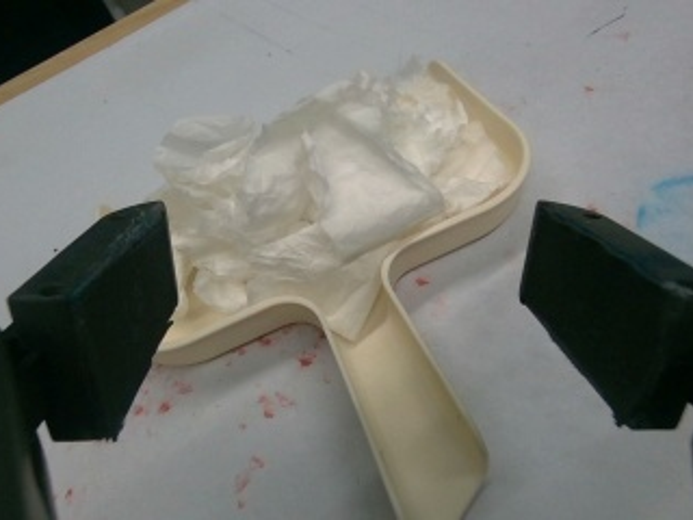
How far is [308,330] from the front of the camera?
0.168 m

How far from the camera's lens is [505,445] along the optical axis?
134mm

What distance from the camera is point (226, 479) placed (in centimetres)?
14.2

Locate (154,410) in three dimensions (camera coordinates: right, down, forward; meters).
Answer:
(-0.067, 0.053, 0.160)

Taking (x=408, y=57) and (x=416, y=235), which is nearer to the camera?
(x=416, y=235)

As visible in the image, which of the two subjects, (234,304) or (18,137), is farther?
(18,137)

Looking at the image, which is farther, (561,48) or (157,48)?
(157,48)

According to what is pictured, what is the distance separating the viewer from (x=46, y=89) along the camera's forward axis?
0.333 meters

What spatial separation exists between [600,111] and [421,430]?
0.513ft

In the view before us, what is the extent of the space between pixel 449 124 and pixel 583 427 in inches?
4.77

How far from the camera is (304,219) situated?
162 millimetres

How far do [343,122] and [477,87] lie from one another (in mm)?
100

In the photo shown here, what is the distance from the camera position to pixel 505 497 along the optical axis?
0.126 m

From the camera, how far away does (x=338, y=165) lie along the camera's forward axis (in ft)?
0.511

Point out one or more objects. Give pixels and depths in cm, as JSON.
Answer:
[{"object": "cream dustpan", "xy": [408, 399], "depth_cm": 14.6}]

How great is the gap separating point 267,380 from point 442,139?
11.3cm

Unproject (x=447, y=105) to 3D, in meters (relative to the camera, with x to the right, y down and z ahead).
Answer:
(0.044, -0.068, 0.206)

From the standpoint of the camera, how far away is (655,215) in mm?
169
